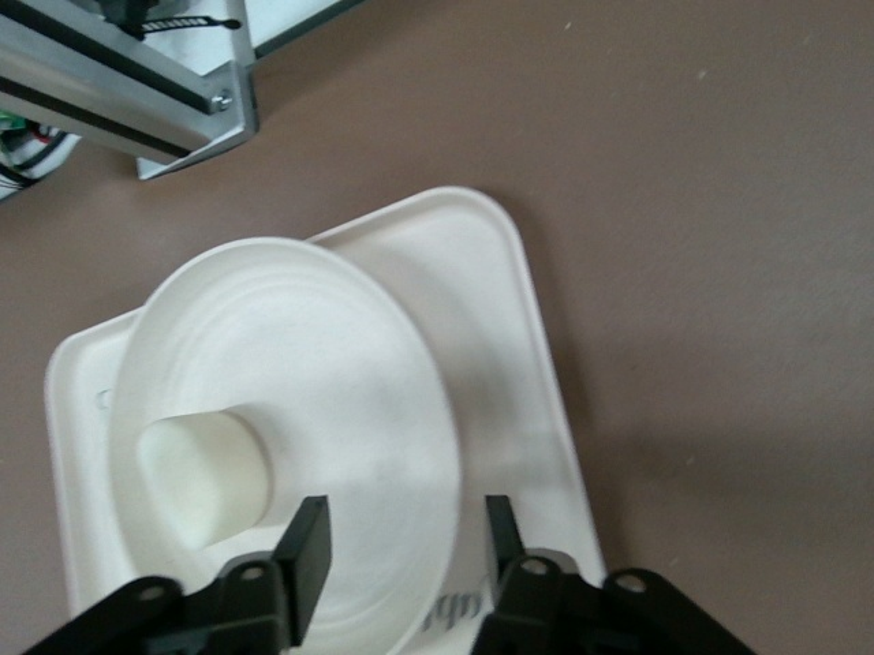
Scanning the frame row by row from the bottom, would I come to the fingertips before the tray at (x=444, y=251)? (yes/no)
Yes.

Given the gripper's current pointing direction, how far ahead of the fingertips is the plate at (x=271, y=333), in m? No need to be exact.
0.11 metres forward.

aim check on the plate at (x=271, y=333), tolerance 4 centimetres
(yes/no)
no

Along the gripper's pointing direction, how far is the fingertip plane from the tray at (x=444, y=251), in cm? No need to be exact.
About 7 centimetres, forward only.

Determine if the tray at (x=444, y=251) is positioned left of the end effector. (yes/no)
no

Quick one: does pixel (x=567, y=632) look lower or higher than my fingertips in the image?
Pixel (x=567, y=632) is lower in the image.

